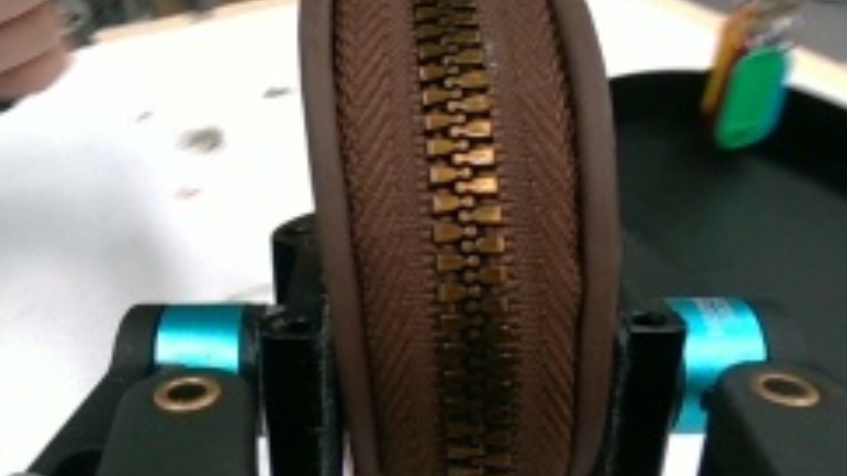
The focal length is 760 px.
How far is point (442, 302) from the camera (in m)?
0.076
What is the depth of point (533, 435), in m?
0.082
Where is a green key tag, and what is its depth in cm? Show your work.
Pixel: (754, 96)
Endpoints: (737, 144), (771, 48)
Span in pixels = √((771 − 737)² + (144 − 48)²) = 102 px
True span ≈ 4.5 cm
Distance from the camera = focal length × true span / span in pixels = 760 × 4.5 / 102 = 33.5 cm
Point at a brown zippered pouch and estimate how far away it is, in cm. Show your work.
Pixel: (456, 82)
Endpoints: (329, 297), (618, 265)
Span in pixels = √((618 − 329)² + (297 − 265)²) = 291 px
True span ≈ 3.0 cm
Distance from the camera = focal length × true span / span in pixels = 760 × 3.0 / 291 = 7.8 cm
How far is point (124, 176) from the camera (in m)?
0.394
